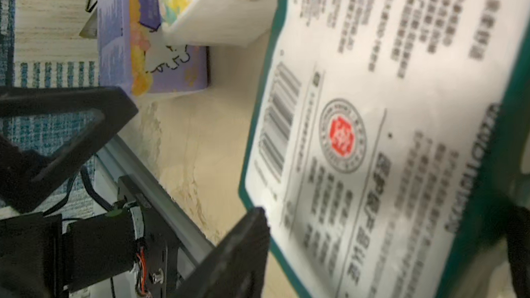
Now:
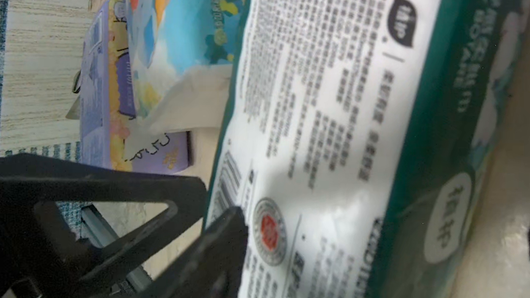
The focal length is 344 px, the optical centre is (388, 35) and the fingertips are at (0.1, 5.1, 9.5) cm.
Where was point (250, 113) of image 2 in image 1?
[309, 15]
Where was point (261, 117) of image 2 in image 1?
[328, 12]
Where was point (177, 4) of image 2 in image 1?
out of view
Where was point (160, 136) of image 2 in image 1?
[181, 51]
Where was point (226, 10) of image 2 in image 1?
out of view
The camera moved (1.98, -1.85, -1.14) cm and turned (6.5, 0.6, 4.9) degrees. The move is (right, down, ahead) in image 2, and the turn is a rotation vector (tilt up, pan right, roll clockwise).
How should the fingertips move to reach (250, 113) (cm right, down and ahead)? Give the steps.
Same point in image 1: (309, 15)
Lens distortion: small, but non-square pixels can throw off triangulation
Estimated depth ≈ 11.3 cm
Right of the camera ≈ -4.5 cm
Down from the camera ≈ 2.4 cm
From the fingertips = (right, down, depth) - fingertips = (-4.5, 2.4, 11.3) - (0.1, 5.1, 9.5) = (-4.6, -2.7, 1.8) cm
Between the fingers? no
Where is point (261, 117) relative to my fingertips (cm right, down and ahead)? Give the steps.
Same point in image 1: (328, 12)
Lens distortion: small, but non-square pixels can throw off triangulation
Estimated depth ≈ 10.8 cm
Right of the camera ≈ -4.0 cm
Down from the camera ≈ 2.4 cm
From the fingertips = (right, down, depth) - fingertips = (-4.0, 2.4, 10.8) - (0.1, 5.1, 9.5) = (-4.1, -2.7, 1.3) cm
Between the fingers? no
